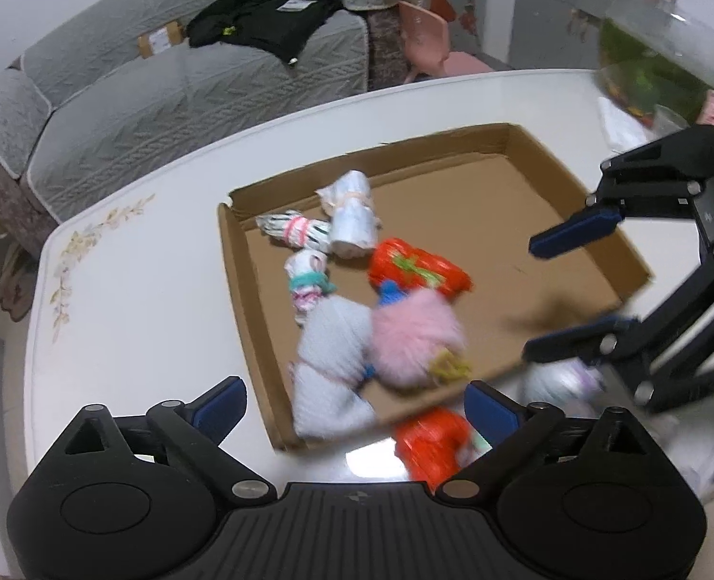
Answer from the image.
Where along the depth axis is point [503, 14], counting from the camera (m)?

about 0.878 m

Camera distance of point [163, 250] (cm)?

about 32.2 cm

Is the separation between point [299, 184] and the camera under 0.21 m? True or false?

false

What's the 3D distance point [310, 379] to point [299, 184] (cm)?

about 17.9 cm

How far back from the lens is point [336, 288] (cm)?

about 27.5 cm

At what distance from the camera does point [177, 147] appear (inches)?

about 33.0 in

